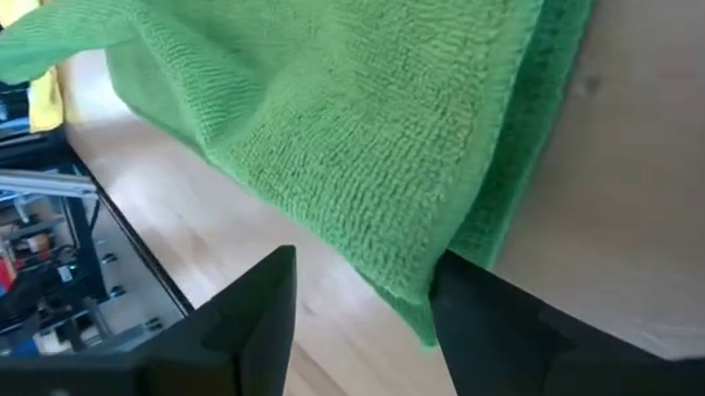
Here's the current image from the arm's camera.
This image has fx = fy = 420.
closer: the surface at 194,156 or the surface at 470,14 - The surface at 470,14
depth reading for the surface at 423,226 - 10.1 centimeters
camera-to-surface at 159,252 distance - 37.3 centimeters
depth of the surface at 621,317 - 9.9 centimeters
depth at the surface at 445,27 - 9.8 centimeters
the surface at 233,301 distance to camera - 6.9 centimeters
